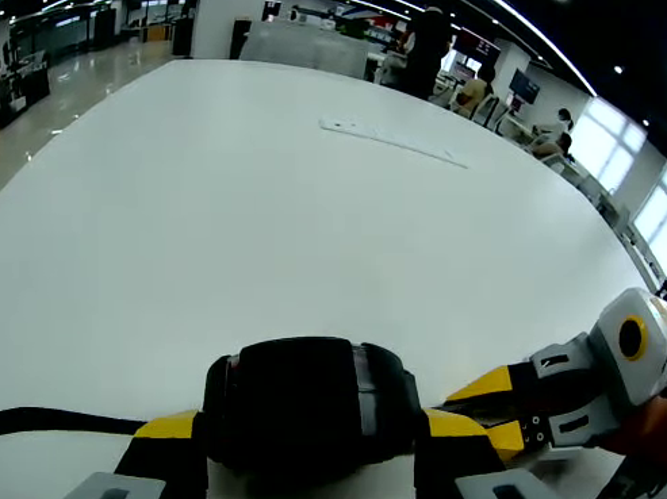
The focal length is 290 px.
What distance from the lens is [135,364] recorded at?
0.129 metres

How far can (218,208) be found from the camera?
23.9 centimetres

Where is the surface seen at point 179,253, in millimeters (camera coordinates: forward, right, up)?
(193, -116, -1)

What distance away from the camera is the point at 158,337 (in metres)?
0.146

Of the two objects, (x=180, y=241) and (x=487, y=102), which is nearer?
(x=180, y=241)

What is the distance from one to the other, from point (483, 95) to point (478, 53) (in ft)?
2.490

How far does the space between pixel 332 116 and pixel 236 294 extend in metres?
0.412

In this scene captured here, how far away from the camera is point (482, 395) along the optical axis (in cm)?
15.0

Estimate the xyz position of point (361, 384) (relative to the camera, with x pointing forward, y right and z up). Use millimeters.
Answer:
(87, 10, -44)

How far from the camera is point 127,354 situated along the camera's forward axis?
131 mm

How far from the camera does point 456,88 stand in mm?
3147

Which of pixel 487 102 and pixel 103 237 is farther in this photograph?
pixel 487 102

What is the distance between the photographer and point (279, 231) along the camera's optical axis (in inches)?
9.38

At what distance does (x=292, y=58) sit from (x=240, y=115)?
70.4 centimetres

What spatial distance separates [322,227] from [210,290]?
4.55 inches

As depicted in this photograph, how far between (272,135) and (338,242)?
213 millimetres

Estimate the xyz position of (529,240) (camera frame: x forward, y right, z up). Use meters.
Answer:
(0.394, 0.324, 0.023)

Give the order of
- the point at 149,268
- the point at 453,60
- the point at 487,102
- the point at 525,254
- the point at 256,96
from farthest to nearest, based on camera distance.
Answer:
1. the point at 453,60
2. the point at 487,102
3. the point at 256,96
4. the point at 525,254
5. the point at 149,268

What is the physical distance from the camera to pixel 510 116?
3488 mm

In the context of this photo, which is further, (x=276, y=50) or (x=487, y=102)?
(x=487, y=102)

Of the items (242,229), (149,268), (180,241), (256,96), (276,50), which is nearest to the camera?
(149,268)

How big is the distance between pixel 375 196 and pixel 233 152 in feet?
0.575

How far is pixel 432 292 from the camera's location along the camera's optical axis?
239 mm
